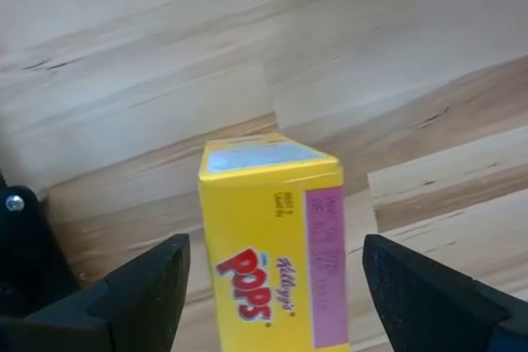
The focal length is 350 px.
on the wrist cam picture how far up or down is the yellow cereal box at pixel x=273, y=253 from where the fingers aim
Use cm. Answer: You need 0.2cm down.
